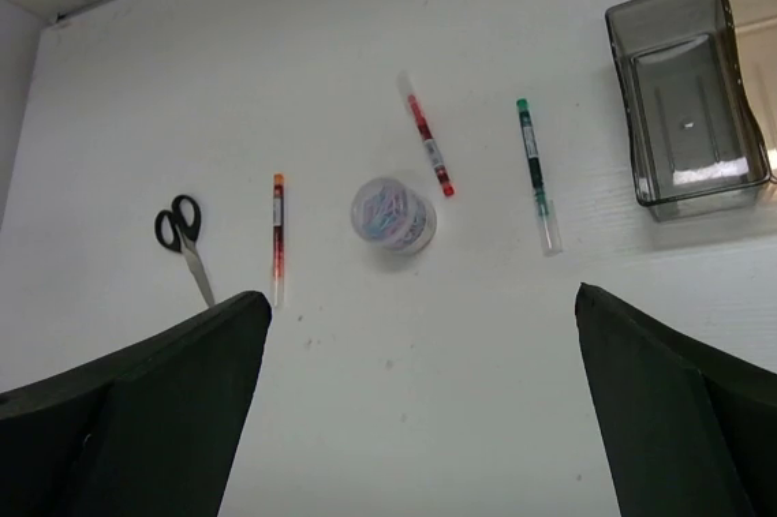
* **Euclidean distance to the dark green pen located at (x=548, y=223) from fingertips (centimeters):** 31.4
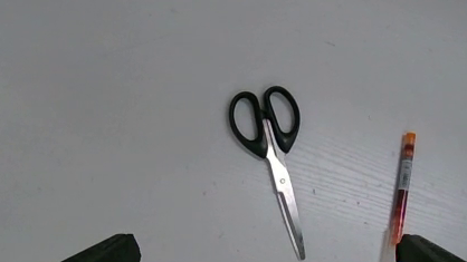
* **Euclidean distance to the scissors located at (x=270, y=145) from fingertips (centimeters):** 24.7
